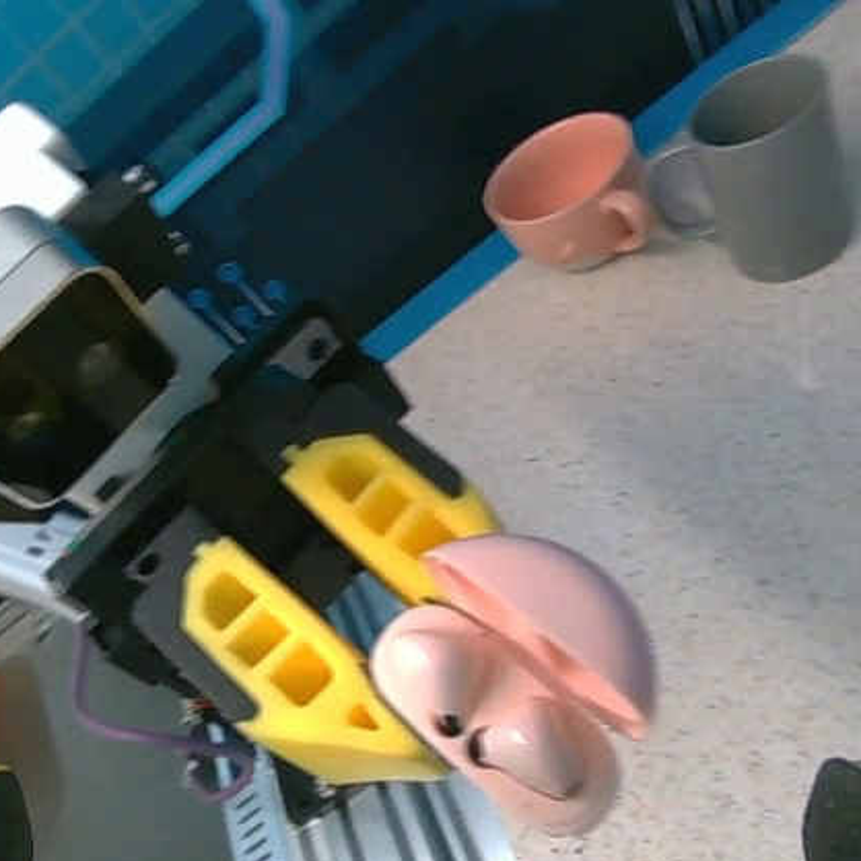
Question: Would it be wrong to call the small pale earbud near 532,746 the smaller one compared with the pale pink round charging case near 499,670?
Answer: no

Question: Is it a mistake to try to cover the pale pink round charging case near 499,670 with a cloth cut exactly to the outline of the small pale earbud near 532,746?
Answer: yes

